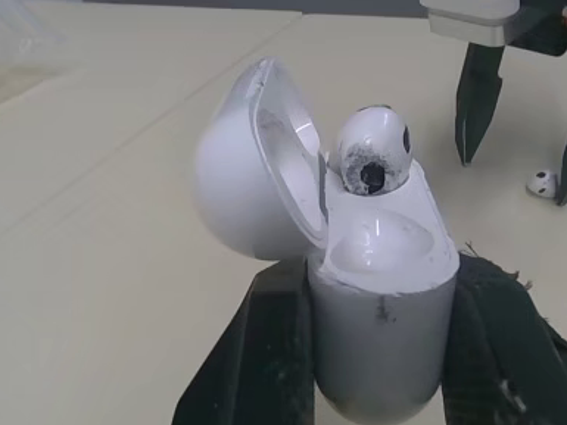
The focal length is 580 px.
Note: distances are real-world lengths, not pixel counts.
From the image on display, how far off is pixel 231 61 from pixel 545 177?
301 millimetres

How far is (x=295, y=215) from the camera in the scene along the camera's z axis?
0.077 metres

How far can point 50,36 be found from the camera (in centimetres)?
52.8

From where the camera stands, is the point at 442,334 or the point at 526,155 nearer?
the point at 442,334

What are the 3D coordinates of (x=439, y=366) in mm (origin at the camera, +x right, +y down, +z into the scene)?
(22, 22, 80)

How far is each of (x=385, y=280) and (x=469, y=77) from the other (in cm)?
24.8

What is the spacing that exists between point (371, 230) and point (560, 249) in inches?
8.35

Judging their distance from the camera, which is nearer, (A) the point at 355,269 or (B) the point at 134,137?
(A) the point at 355,269

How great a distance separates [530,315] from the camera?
0.069m

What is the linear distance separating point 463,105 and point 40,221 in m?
0.233

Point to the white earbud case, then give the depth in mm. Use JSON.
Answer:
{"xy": [377, 308], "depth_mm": 71}

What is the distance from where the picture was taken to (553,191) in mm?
286

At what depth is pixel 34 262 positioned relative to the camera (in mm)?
290

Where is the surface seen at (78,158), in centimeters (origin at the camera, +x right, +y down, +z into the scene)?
(-13.0, -3.5, 38.0)

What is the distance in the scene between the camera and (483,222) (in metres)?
0.276

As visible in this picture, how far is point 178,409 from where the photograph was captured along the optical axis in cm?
6.5

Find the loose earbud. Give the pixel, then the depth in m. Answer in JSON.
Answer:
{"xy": [541, 183], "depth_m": 0.290}

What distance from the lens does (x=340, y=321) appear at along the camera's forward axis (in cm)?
7.5

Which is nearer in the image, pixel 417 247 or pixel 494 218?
pixel 417 247
